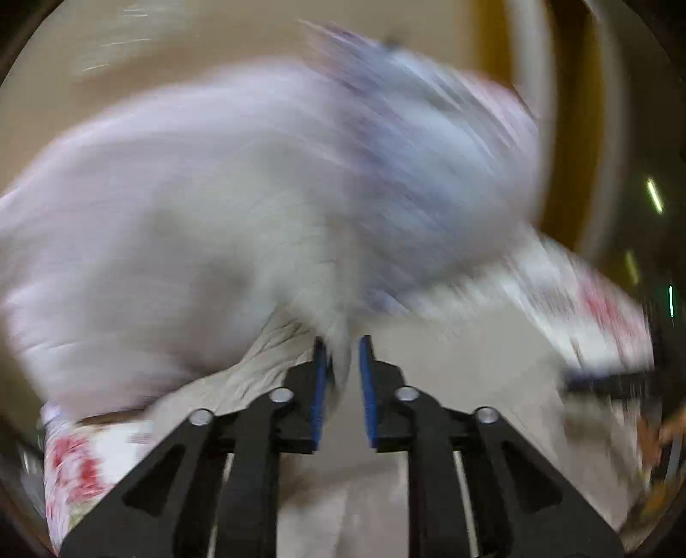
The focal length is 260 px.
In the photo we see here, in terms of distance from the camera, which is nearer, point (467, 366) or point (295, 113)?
point (295, 113)

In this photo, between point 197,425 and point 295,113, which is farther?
point 295,113

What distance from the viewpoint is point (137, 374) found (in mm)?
209

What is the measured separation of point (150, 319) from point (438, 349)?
0.335 metres

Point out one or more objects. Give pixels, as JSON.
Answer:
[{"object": "sweater", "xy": [275, 344]}]

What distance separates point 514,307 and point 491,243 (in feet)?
0.391

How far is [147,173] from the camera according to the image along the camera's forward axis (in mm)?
166

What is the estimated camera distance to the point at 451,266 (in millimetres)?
391

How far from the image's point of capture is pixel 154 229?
181 millimetres

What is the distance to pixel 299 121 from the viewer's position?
207 millimetres

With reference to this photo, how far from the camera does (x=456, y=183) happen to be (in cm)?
32.9

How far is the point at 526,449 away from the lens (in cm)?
4.8

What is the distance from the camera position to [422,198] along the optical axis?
12.59 inches

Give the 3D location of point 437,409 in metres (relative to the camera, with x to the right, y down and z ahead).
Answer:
(0.028, 0.038, 0.068)

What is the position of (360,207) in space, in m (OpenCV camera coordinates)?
(0.021, -0.086, 0.289)

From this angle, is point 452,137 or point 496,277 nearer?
point 452,137

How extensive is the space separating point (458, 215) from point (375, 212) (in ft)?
0.464

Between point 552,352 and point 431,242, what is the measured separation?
0.828ft
